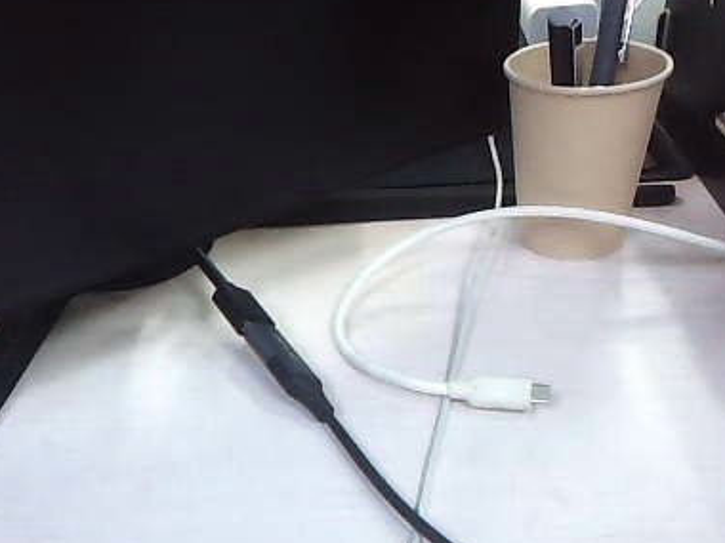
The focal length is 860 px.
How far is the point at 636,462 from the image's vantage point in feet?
1.04

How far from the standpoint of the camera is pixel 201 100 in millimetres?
350

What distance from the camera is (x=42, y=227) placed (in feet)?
1.09

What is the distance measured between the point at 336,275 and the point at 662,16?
0.28 metres

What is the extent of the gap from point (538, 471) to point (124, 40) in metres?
0.22

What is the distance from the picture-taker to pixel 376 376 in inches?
14.42

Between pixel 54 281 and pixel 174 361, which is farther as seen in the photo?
pixel 174 361

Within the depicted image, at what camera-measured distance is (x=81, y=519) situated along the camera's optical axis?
305mm

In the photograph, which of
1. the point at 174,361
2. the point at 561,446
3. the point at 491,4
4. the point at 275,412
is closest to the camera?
the point at 561,446

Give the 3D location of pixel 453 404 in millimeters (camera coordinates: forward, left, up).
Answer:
(350, -36, -54)

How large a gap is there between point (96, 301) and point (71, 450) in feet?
0.37

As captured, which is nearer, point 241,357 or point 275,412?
point 275,412

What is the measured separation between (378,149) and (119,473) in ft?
0.63

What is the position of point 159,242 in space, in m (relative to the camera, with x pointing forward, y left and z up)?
(0.370, 0.088, 0.012)

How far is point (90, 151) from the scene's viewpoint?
331 mm

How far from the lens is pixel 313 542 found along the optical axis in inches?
11.48

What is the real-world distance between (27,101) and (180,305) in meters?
0.14

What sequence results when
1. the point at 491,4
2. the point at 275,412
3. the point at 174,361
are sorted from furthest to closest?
the point at 491,4, the point at 174,361, the point at 275,412

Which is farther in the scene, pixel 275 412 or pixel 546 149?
pixel 546 149

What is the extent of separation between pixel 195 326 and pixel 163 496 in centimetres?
11.1

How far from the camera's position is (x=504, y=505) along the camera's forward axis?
11.90 inches

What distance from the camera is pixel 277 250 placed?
46.8 centimetres

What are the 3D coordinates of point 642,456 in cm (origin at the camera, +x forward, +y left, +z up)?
(32.1, -10.1, -6.7)
